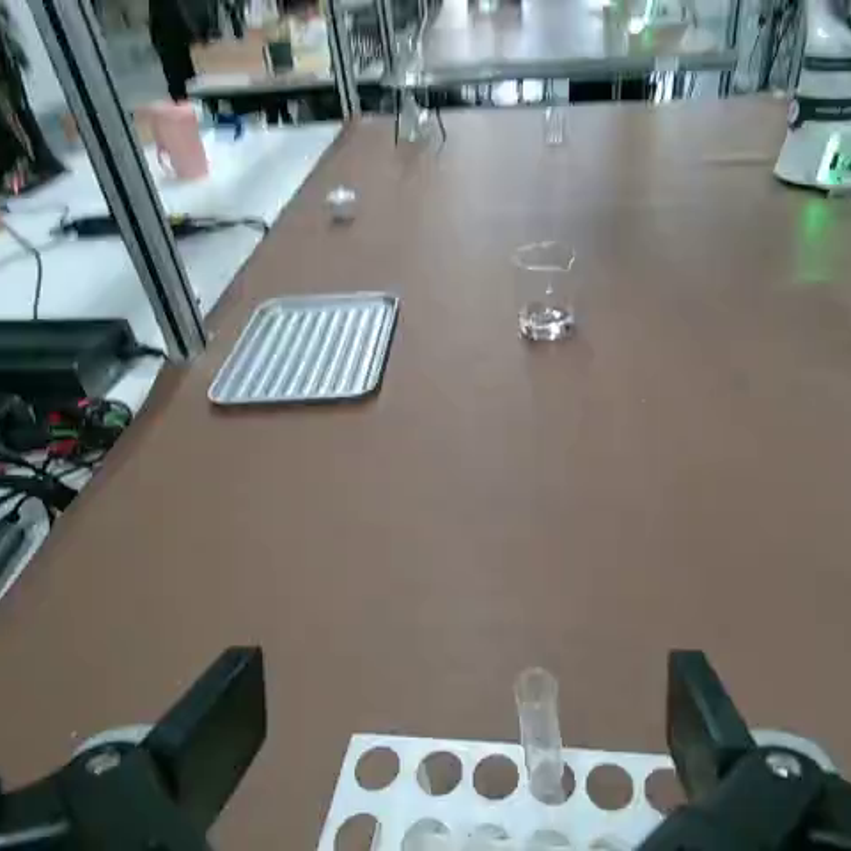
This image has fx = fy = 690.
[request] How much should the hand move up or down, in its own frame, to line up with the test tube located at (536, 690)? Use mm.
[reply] 74 mm down
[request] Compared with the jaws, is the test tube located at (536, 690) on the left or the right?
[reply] right
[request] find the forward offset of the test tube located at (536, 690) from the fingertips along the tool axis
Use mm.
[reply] roughly 127 mm
